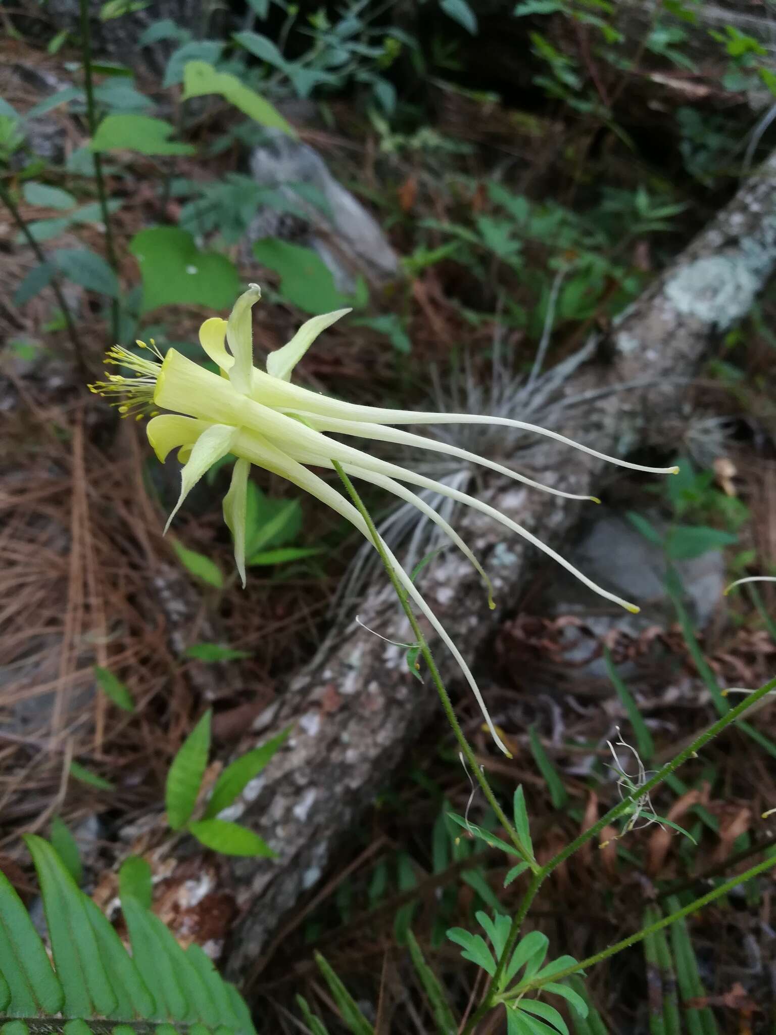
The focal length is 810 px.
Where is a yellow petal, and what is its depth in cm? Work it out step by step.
Location: (238, 511)
Endpoints: (238, 460), (243, 588)
Apparent size = sqrt((243 - 238)**2 + (588 - 460)**2) = 128 px
True size ~ 2.3 cm
Depth = focal length * true size / apparent size = 810 * 2.3 / 128 = 14.6 cm
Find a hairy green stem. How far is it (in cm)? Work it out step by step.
Location: (435, 674)
Endpoints: (335, 463), (534, 873)
Apparent size = sqrt((534 - 335)**2 + (873 - 463)**2) = 456 px
True size ~ 7.1 cm
Depth = focal length * true size / apparent size = 810 * 7.1 / 456 = 12.6 cm
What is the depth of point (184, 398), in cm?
14.0
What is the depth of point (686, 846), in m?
0.194
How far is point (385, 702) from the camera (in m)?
0.213
